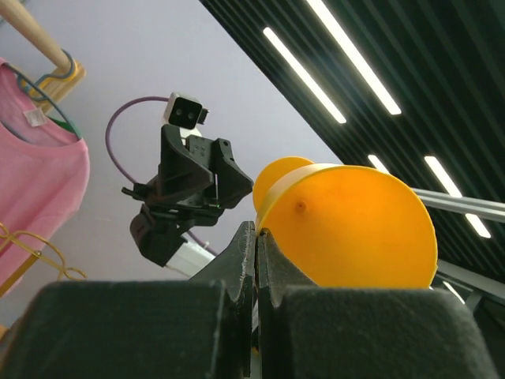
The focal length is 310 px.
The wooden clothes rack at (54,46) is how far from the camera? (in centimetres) 51.0 centimeters
